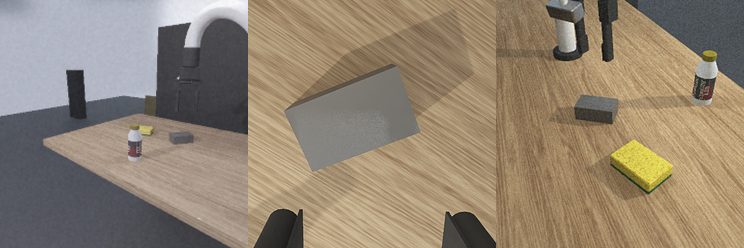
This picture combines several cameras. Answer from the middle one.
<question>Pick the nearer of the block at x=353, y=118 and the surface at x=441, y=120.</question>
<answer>the block at x=353, y=118</answer>
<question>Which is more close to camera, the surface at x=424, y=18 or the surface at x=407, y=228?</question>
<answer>the surface at x=424, y=18</answer>
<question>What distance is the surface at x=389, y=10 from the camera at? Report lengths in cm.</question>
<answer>22.1 cm</answer>
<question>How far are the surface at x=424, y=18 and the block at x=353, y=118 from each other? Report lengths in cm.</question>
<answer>9.5 cm</answer>
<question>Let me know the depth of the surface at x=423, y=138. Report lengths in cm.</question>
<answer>24.9 cm</answer>
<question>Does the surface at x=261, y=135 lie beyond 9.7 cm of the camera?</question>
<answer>yes</answer>
